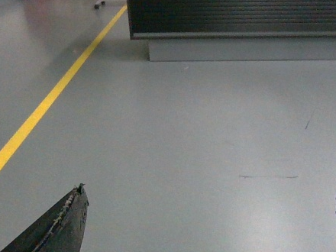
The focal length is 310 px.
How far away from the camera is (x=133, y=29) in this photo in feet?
5.57

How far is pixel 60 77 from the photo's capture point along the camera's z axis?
1.76 m

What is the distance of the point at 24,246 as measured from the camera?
2.93 inches

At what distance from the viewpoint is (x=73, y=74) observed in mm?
1795

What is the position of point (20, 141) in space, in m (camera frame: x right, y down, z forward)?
(-0.576, 0.061, 1.226)

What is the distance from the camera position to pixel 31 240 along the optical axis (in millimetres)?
76

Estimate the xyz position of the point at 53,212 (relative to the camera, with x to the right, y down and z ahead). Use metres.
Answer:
(-0.032, 0.024, 0.086)

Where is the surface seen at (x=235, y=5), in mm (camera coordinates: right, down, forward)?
(356, -640, 1597)

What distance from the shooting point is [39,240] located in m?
0.08

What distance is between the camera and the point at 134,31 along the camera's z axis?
5.579 ft

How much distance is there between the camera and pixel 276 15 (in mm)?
1607

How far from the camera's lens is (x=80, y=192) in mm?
98
